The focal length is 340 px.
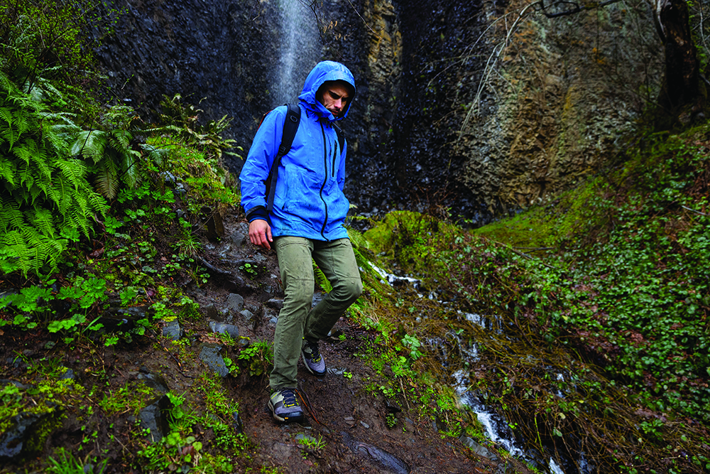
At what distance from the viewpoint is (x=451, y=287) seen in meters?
6.45

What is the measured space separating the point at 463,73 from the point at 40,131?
10.7m

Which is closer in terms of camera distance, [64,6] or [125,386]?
[125,386]

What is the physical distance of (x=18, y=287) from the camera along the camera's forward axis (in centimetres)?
244

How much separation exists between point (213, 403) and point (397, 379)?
6.81 feet

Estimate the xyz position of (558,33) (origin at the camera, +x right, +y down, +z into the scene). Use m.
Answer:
(5.83, -5.82, 9.78)

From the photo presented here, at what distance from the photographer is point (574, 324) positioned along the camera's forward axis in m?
5.20

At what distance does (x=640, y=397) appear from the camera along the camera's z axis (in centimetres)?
419

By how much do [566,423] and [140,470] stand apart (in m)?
4.35

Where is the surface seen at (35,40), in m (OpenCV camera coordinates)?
(-3.43, -2.12, 3.67)

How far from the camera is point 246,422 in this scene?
256 centimetres

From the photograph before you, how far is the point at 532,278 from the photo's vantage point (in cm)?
602

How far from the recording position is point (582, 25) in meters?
9.42

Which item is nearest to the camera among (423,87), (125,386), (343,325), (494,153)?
(125,386)

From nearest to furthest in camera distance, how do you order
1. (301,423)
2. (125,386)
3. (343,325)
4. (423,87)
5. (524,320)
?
(125,386), (301,423), (343,325), (524,320), (423,87)

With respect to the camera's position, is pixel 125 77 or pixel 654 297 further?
pixel 125 77

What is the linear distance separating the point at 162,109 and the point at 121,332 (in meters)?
6.32

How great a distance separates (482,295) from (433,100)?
26.3ft

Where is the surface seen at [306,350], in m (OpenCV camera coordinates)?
(-0.48, 1.12, 3.36)

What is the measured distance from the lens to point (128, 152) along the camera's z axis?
3.50m

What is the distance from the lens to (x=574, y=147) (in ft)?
29.6

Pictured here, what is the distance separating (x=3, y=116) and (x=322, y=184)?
2455 mm

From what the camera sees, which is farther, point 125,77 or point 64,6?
point 125,77
